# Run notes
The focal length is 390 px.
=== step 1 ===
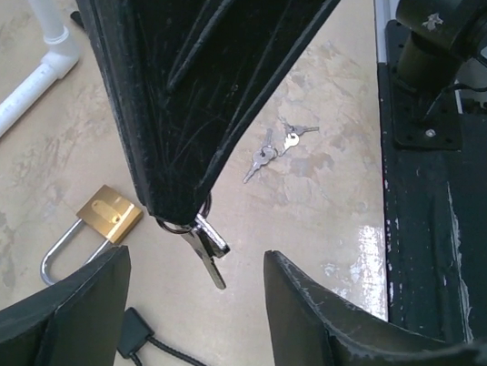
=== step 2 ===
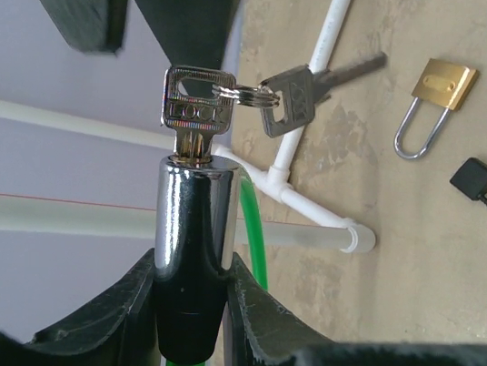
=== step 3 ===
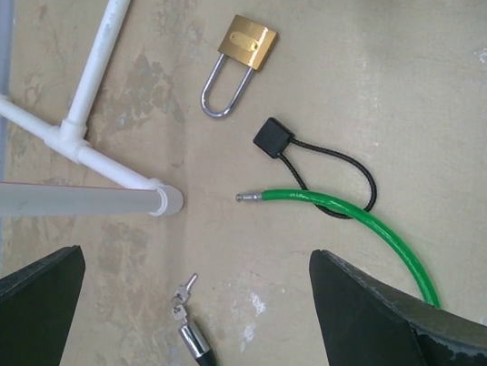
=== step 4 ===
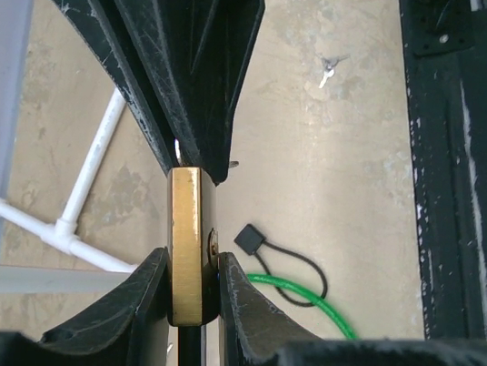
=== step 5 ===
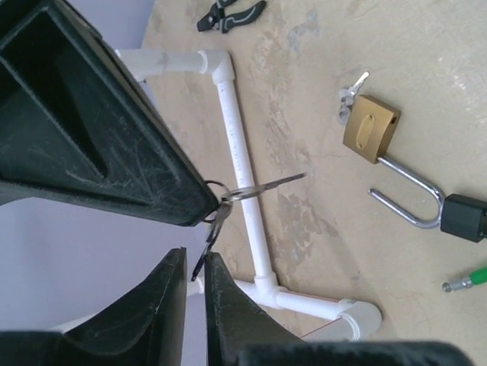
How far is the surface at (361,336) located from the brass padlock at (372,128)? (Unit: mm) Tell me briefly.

Close to 218 millimetres.

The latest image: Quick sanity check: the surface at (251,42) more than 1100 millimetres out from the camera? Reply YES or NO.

NO

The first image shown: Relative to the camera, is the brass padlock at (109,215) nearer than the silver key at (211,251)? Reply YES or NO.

NO

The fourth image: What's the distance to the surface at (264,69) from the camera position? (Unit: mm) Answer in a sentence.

It's roughly 607 millimetres from the lens.

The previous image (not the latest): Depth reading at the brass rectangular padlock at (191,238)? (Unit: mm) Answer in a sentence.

The brass rectangular padlock at (191,238) sits about 108 millimetres away.

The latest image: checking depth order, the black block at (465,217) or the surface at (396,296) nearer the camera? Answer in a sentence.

I'd say the black block at (465,217).

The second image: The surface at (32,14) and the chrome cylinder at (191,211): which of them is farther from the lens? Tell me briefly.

the surface at (32,14)

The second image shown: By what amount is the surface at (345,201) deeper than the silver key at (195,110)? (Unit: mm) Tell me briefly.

Around 455 millimetres, I think.

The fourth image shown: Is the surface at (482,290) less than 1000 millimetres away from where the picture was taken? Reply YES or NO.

YES

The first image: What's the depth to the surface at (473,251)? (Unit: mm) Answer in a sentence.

It's roughly 378 millimetres from the lens.

